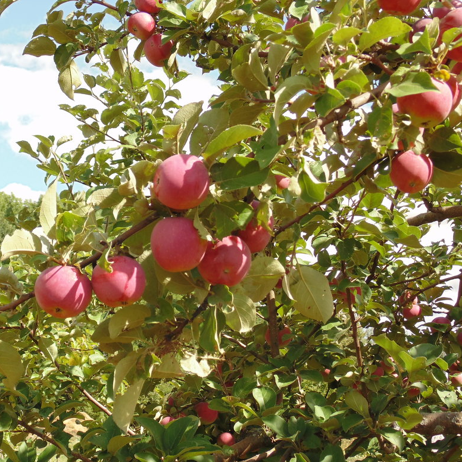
Please give distance of the ripe apple near [63, 291] from the cluster of apples near [183, 234]. A rough figure will do.
Answer: About 0.17m
Let me know the length of the green leaf near [311, 293]. A rough figure will do.
Answer: About 0.09m
Estimate how far from the lens the cluster of apples near [183, 234] is. A rough figure will do.
Answer: About 0.82m
Give the depth of the green leaf near [311, 293] relative to the camera. A rough figure will do.
Answer: About 0.96m
the green leaf near [311, 293] how wide
A rough figure will do.
Answer: About 0.06m
